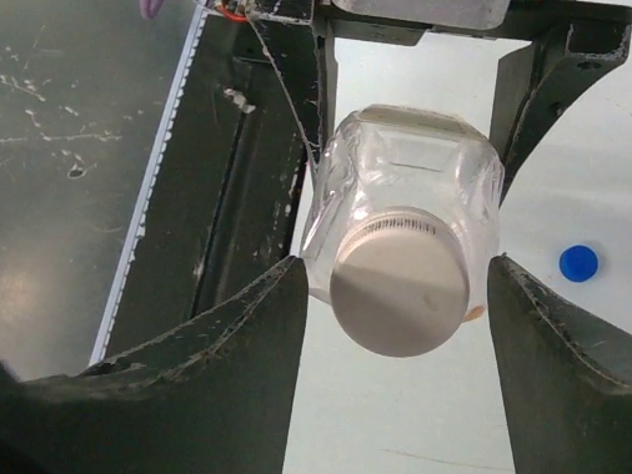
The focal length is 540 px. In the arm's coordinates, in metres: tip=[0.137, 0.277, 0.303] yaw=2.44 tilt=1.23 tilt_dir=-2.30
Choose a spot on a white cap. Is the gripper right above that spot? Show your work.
White cap: pixel (401, 296)
Going straight down, the gripper lands at: (395, 267)
Offset right in the image ≈ 0.001 m
Offset up in the image ≈ -0.008 m
Image right, in the arm's axes = (cos(yaw), sin(yaw)) = (cos(2.44), sin(2.44)) = (-0.764, 0.645)
Image up, in the arm's axes = (-sin(yaw), cos(yaw)) = (-0.645, -0.764)
Move = offset right × image right + offset up × image up = 0.001 × (-0.764, 0.645) + (-0.008) × (-0.645, -0.764) = (0.004, 0.007) m
Goal = tip + move = (0.137, 0.277) + (0.004, 0.007) = (0.141, 0.284) m
Length of the move = √(0.004² + 0.007²) = 0.008 m
Lined up (within 0.02 m)? 0.008 < 0.02, so yes
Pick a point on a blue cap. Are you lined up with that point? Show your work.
Blue cap: pixel (577, 262)
Going straight down, the gripper lands at: (395, 267)
Offset right in the image ≈ 0.163 m
Offset up in the image ≈ 0.070 m
Image right, in the arm's axes = (cos(yaw), sin(yaw)) = (cos(2.44), sin(2.44)) = (-0.764, 0.645)
Image up, in the arm's axes = (-sin(yaw), cos(yaw)) = (-0.645, -0.764)
Move = offset right × image right + offset up × image up = 0.163 × (-0.764, 0.645) + 0.070 × (-0.645, -0.764) = (-0.170, 0.052) m
Goal = tip + move = (0.137, 0.277) + (-0.170, 0.052) = (-0.033, 0.329) m
Length of the move = √((-0.170)² + 0.052²) = 0.178 m
Lined up (within 0.02 m)? 0.178 ≥ 0.02, so no
